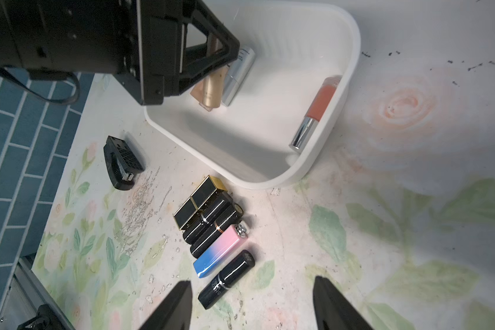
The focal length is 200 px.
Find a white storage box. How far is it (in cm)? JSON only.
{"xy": [302, 38], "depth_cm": 22.3}
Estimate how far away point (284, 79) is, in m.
0.251
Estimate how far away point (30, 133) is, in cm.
48.6
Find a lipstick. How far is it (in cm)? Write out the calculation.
Location: (241, 263)
Endpoints: (201, 302), (251, 254)
Apparent size = sqrt((251 - 201)^2 + (302 - 254)^2) = 69 px
Actual size ≈ 7.8 cm
Depth = focal length * actual size / apparent size = 200 * 7.8 / 69 = 22.6 cm
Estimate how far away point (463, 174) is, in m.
0.159
